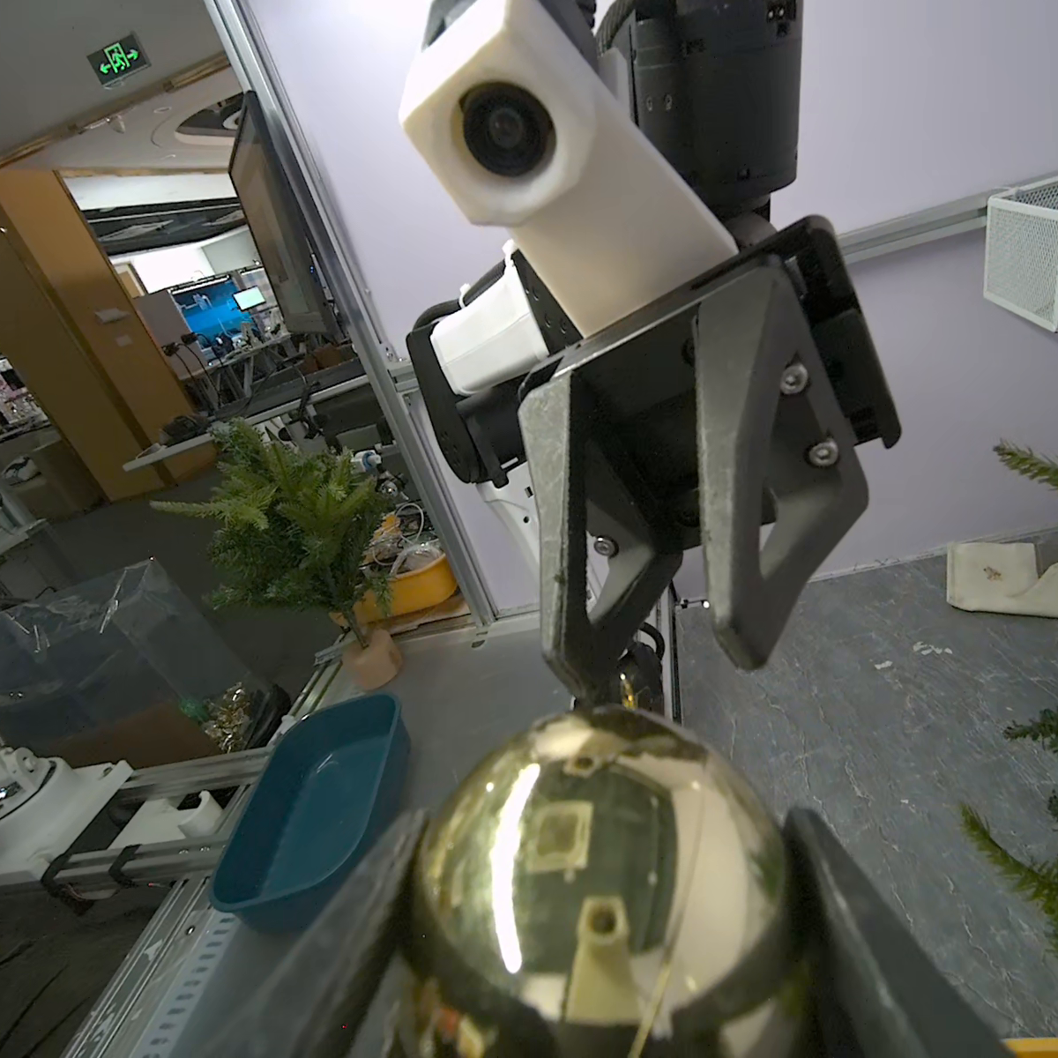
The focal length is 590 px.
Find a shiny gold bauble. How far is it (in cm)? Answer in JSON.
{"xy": [602, 887], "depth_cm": 6.8}
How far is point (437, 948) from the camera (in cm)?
6.9
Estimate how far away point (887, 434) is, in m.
0.173
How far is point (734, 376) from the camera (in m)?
0.125
